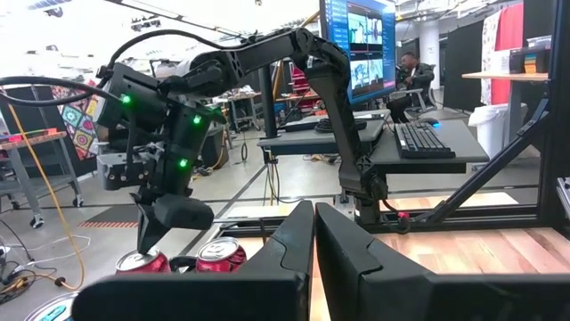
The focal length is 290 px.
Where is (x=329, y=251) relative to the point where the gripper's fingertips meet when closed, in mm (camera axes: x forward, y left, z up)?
(-30, -2, -6)

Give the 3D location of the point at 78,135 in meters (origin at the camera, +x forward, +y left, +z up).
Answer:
(4.745, 3.467, 0.450)

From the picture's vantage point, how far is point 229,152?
16.772ft

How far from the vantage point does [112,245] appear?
2574 millimetres

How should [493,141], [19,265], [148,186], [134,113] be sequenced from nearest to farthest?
1. [134,113]
2. [148,186]
3. [19,265]
4. [493,141]

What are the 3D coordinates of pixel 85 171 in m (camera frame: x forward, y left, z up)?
(4.839, 3.428, -0.144)

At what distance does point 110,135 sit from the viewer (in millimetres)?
337

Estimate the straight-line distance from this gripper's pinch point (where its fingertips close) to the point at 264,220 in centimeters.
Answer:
66.3

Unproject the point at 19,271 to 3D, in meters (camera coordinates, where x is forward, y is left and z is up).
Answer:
(2.335, 2.191, -0.884)

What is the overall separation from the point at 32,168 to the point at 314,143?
4.114 meters

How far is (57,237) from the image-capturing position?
2.883 m

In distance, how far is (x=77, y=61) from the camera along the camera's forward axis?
461.8 cm

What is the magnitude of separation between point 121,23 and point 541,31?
19.307 ft

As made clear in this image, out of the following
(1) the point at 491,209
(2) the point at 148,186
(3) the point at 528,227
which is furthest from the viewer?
(1) the point at 491,209

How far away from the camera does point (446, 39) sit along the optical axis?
14.720ft

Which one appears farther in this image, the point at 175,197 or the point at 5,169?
the point at 5,169

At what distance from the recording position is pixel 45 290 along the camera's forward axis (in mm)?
2094

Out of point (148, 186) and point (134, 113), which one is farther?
point (148, 186)

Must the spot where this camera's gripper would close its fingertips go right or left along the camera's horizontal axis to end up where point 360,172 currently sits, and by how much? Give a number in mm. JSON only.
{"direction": "right", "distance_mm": 144}

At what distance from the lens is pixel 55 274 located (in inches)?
88.71

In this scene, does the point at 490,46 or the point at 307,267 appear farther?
the point at 490,46

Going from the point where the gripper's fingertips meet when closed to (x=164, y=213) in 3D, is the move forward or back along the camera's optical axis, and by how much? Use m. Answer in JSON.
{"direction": "forward", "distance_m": 0.207}

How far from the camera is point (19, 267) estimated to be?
2.362 meters

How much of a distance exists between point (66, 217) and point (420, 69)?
198.11 inches

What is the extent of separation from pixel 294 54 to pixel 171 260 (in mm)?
481

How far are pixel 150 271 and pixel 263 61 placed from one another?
32.6 centimetres

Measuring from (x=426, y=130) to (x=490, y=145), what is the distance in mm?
2345
